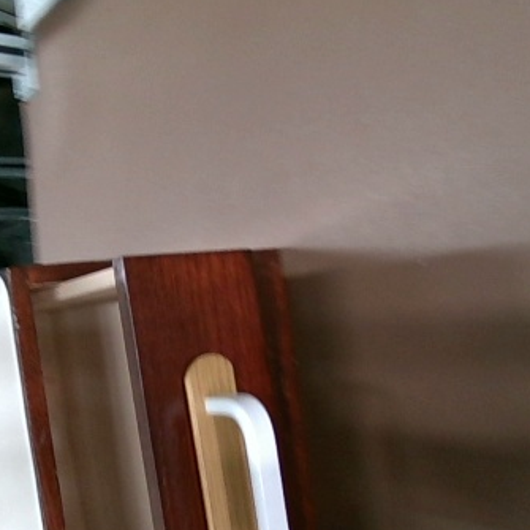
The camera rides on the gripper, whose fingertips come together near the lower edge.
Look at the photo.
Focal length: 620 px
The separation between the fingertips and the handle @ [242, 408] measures 11.7 centimeters.
